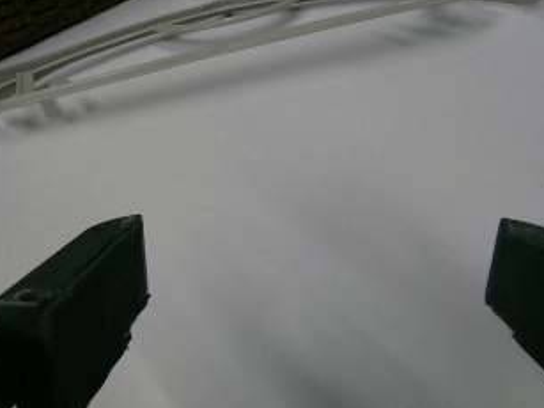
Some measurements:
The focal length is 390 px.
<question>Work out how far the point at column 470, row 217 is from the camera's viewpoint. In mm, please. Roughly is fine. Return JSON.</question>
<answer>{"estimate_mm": 165}</answer>
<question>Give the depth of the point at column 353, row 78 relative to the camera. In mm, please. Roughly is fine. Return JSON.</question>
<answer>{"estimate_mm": 241}</answer>
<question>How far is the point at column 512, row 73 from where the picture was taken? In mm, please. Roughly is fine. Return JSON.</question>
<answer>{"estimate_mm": 221}</answer>
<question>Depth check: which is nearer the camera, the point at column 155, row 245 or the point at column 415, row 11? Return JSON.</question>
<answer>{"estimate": "point at column 155, row 245"}</answer>
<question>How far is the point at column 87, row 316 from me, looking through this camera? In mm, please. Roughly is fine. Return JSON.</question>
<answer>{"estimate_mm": 66}</answer>
